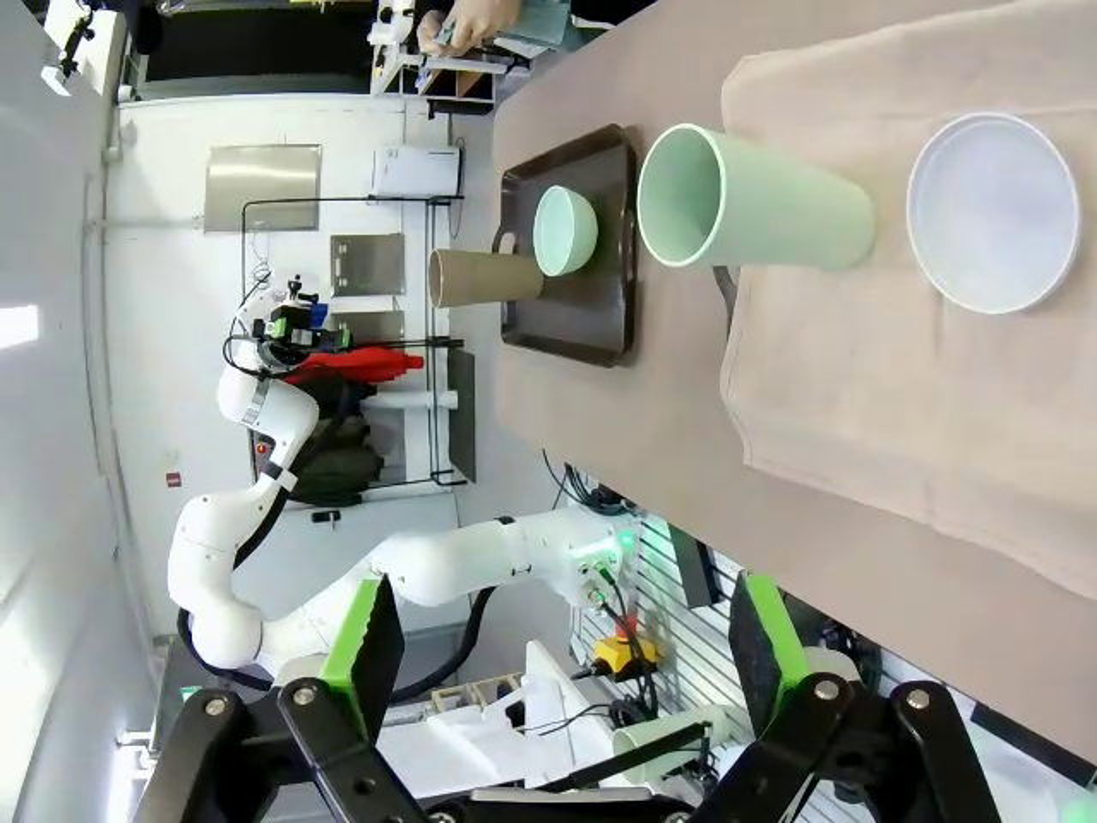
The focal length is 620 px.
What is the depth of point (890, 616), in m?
0.409
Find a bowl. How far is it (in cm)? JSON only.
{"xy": [566, 223], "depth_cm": 73.7}
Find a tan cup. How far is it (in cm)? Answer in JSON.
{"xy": [467, 278], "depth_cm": 84.6}
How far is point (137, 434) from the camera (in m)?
3.904
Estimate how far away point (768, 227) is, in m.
0.342
